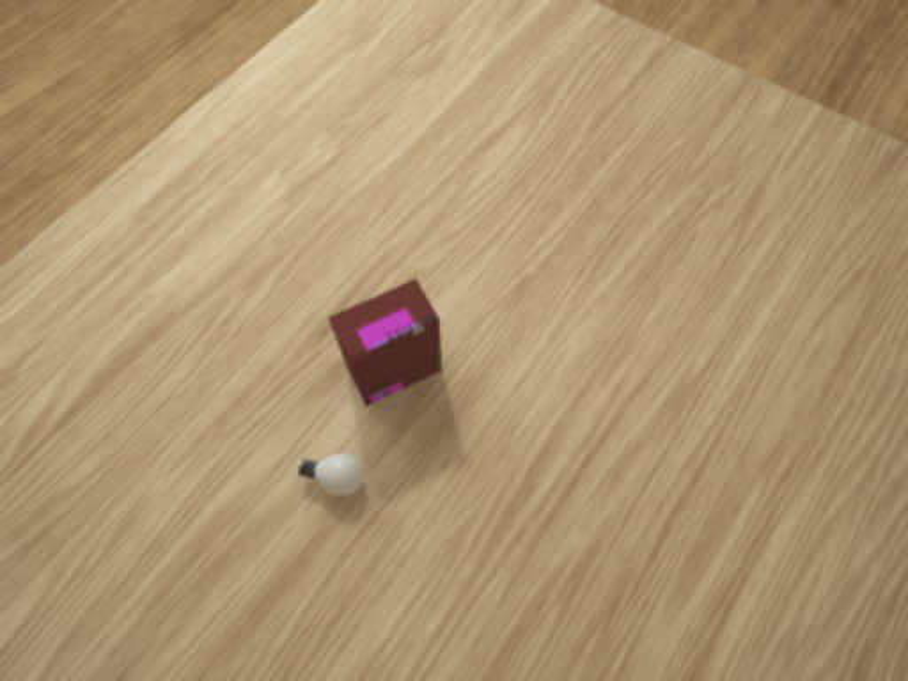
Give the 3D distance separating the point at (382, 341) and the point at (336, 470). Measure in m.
0.11

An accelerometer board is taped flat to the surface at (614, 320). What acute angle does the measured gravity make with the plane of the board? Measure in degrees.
90

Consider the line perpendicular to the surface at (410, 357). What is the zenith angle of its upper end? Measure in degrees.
90

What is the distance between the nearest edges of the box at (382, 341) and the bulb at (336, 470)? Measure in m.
0.05

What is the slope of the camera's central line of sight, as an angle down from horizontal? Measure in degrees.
64

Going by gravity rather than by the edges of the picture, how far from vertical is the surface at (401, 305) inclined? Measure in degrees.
90

